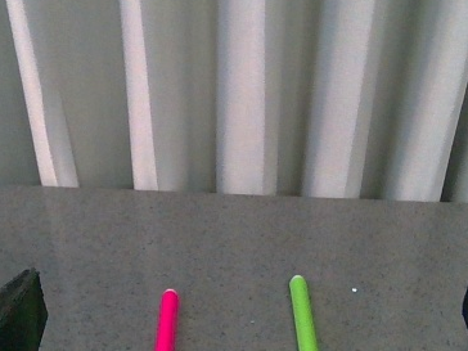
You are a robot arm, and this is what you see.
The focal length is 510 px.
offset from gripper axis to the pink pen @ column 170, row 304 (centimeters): left: 3.8, down: 25.9
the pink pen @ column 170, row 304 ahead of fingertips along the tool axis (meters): 0.258
